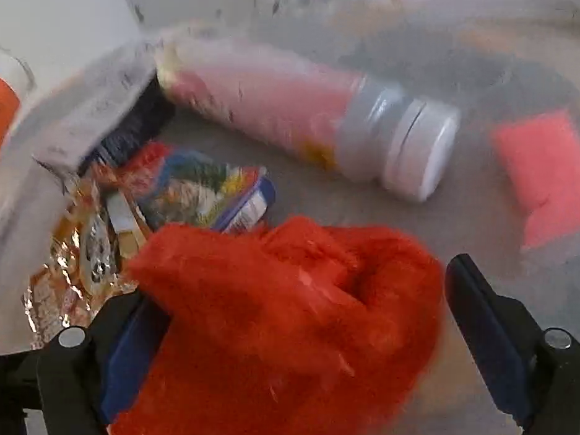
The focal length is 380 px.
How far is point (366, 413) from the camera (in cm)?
9.1
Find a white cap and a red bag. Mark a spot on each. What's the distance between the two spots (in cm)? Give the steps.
White cap: at (418, 155), depth ~ 13.7 cm
Red bag: at (302, 337), depth ~ 8.6 cm
Difference across the image ~ 6.1 cm
Depth difference = 13.7 - 8.6 = 5.1 cm
Distance = sqrt(difference across the image**2 + depth difference**2) = sqrt(6.1**2 + 5.1**2) = 8.0 cm
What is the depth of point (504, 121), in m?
0.181
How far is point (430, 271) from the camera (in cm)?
10.3
